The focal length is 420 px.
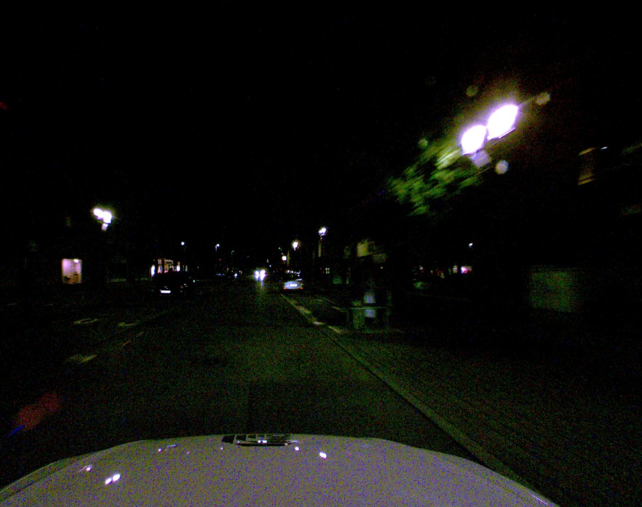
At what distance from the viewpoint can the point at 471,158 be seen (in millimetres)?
9883

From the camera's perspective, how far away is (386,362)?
7.37 meters

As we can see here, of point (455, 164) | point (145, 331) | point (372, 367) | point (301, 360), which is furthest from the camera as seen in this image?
point (455, 164)

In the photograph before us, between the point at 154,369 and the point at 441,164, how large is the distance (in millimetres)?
7783

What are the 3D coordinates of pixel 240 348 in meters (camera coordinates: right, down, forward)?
(-1.66, 1.96, 8.59)

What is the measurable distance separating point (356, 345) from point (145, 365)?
4330 millimetres

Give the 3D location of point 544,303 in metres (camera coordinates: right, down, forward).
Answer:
(5.24, 1.19, 11.04)

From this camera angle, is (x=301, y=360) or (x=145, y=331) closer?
(x=301, y=360)

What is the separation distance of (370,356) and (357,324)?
3.98 metres

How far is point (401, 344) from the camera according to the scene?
8.90 metres

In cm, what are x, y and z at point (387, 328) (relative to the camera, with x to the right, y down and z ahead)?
(166, 189, 1107)

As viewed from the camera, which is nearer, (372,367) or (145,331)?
(372,367)

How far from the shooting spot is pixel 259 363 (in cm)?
721

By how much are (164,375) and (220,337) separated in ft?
13.7

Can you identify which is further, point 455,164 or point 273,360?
point 455,164

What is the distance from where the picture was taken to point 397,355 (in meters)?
7.84

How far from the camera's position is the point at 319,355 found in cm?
807

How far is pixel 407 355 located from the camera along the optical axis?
778 cm

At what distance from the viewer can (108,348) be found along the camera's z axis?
844cm

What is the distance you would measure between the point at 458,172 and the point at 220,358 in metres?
8.66

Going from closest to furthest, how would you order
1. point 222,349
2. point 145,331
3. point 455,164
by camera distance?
point 222,349
point 145,331
point 455,164

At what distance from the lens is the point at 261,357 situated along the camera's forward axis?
7647 millimetres

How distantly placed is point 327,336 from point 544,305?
5174 millimetres
